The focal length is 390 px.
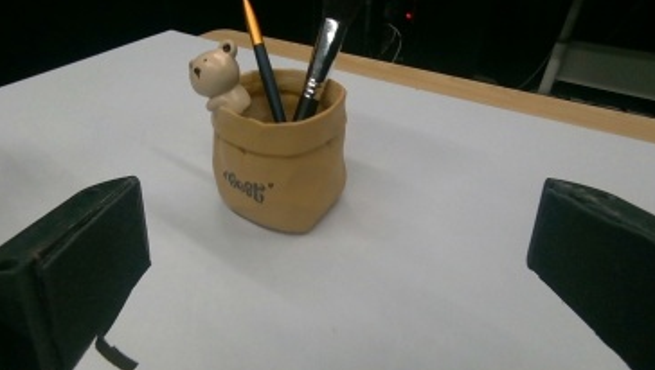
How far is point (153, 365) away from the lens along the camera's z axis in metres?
0.174

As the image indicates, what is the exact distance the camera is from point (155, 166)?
29.9 centimetres

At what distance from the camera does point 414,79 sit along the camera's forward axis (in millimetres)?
465

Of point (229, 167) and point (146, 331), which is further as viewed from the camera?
point (229, 167)

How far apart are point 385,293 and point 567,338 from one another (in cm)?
8.3

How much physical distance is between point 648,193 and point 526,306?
139mm

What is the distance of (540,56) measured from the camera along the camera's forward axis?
1481 millimetres

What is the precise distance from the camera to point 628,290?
0.070 m

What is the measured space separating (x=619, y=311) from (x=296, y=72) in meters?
0.209

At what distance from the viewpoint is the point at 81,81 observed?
42.9cm

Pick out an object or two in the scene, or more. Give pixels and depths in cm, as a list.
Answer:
- pot (279,162): 20.5 cm
- orange handle (258,42): 23.9 cm

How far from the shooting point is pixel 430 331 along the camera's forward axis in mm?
188

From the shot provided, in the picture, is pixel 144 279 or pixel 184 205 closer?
pixel 144 279

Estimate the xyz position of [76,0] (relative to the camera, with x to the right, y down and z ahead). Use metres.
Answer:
(-0.684, -0.504, 1.016)

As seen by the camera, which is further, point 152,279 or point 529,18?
point 529,18

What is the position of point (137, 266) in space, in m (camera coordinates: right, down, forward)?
(-0.039, 0.017, 0.078)

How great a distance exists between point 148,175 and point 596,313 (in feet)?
0.937

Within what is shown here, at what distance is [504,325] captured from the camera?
190mm
